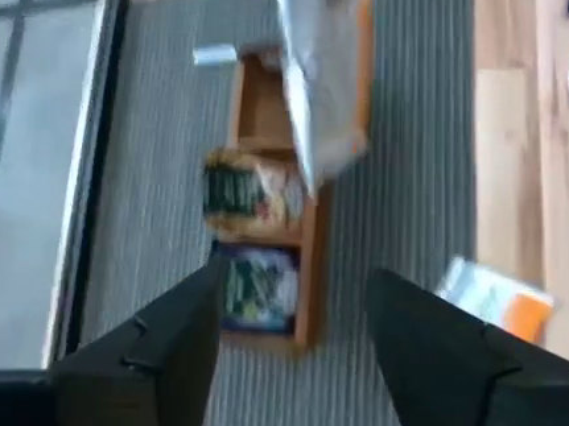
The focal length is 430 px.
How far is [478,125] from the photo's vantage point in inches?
13.80

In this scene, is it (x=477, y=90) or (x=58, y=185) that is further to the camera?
(x=58, y=185)

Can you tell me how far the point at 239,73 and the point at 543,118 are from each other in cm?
24.5

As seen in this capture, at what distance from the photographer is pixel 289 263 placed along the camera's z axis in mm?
339

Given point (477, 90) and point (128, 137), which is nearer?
point (477, 90)

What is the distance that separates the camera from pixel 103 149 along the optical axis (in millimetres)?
450

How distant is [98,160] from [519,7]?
416 mm

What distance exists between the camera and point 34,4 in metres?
1.765

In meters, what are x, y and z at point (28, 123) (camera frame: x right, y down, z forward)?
(-1.013, -0.355, 1.634)

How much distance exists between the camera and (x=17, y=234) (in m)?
1.545

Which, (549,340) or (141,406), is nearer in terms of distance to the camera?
(141,406)

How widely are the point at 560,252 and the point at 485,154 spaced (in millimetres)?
90

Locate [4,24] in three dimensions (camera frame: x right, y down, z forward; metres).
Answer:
(-1.222, -0.824, 1.795)

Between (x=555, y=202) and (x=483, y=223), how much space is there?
0.051 meters

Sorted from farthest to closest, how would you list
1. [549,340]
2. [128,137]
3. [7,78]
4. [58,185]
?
[7,78] → [58,185] → [128,137] → [549,340]

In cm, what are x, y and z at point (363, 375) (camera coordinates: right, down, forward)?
(6.2, 12.8, 33.8)

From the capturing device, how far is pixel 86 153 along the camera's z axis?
0.444m

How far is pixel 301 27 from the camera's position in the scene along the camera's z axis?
12.9 centimetres

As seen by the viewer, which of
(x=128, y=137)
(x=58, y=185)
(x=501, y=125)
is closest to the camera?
(x=501, y=125)

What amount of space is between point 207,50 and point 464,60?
0.247 meters

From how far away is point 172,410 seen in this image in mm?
62

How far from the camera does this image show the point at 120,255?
0.424 metres

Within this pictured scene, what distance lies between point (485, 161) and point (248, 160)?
0.187m
